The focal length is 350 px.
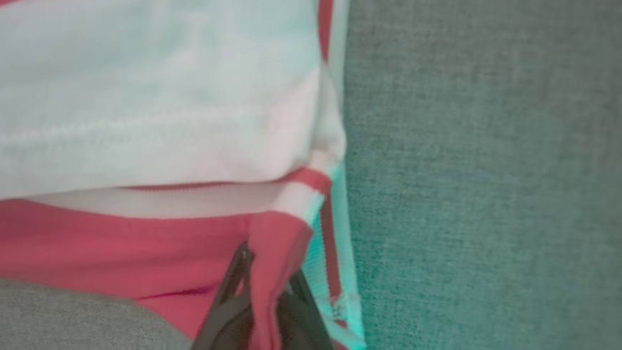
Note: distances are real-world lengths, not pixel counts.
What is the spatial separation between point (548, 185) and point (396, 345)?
0.064 meters

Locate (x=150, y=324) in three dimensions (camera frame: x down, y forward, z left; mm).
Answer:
(54, 114, 57)

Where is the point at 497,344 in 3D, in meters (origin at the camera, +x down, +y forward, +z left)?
(0.052, 0.110, -0.058)

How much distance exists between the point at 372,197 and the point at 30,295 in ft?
0.432

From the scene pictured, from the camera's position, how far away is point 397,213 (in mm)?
108

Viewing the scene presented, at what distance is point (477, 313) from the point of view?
109 mm

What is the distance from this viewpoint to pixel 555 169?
0.105 meters

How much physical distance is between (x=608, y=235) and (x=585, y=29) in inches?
2.19

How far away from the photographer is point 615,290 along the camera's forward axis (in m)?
0.106

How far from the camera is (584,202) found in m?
0.105

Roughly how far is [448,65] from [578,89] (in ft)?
0.112

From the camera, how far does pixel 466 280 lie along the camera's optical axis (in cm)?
10.9

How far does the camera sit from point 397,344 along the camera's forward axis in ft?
0.365

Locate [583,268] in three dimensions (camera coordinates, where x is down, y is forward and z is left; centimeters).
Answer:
(2.7, 10.6, -7.7)

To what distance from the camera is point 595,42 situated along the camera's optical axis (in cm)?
10.4

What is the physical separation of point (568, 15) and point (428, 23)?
35 millimetres

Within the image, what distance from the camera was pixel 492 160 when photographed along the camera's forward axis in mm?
105
